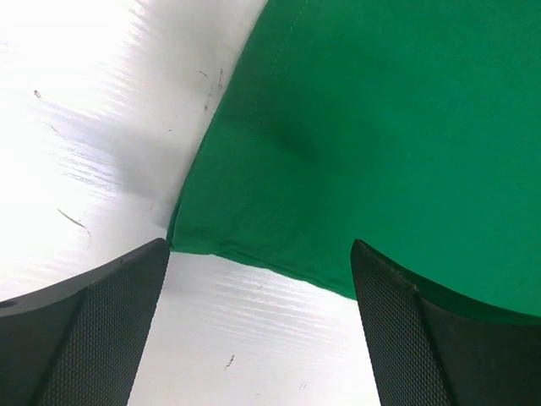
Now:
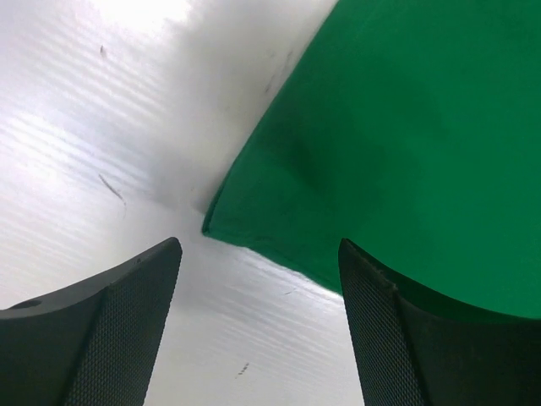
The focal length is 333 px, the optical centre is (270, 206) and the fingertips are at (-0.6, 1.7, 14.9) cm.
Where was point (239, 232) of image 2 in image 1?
[203, 242]
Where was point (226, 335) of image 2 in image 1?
[206, 333]
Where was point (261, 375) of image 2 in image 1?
[246, 362]
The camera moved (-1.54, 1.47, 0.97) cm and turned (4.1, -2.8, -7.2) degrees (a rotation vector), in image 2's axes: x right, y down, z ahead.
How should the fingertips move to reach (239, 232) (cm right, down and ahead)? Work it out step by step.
Same point in image 1: (203, 242)
Lens distortion: small
With the camera's turn undone = (203, 242) rotated by (-4.1, 2.8, 7.2) degrees = (214, 258)
Parallax in y = 258 - 232 = 26 px
Pixels from centre = 258 - 206 = 52 px
Depth = (focal length · move down - pixels from centre · move ahead) / parallax = (333 · 1.47 - 52 · 0.97) / 26 = (489.51 - 50.44) / 26 = 439.07 / 26 = 16.9 cm
Right of the camera = (x - centre x) · depth / focal length = (239 - 270) · 16.9 / 333 = -1.6 cm
Down from the camera = (y - centre y) · depth / focal length = (232 - 206) · 16.9 / 333 = 1.3 cm
Offset = (right, down, depth) - fingertips = (-1.6, 1.3, 16.9) - (-0.6, 1.7, 14.9) = (-1.0, -0.4, 2.0) cm
Between the fingers? maybe
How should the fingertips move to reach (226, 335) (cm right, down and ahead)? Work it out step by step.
Same point in image 1: (206, 333)
Lens distortion: small
With the camera's turn undone = (206, 333) rotated by (-4.1, 2.8, 7.2) degrees = (204, 351)
Parallax in x = 204 - 226 = -22 px
Pixels from centre = 204 - 270 = -66 px
Depth = (focal length · move right - pixels from centre · move ahead) / parallax = (333 · (-1.54) - (-66) · 0.97) / (-22) = (-512.82 - (-64.02)) / (-22) = -448.8 / (-22) = 20.4 cm
Right of the camera = (x - centre x) · depth / focal length = (226 - 270) · 20.4 / 333 = -2.7 cm
Down from the camera = (y - centre y) · depth / focal length = (335 - 206) · 20.4 / 333 = 7.9 cm
Offset = (right, down, depth) - fingertips = (-2.7, 7.9, 20.4) - (-0.6, 1.7, 14.9) = (-2.1, 6.2, 5.5) cm
Between the fingers? no
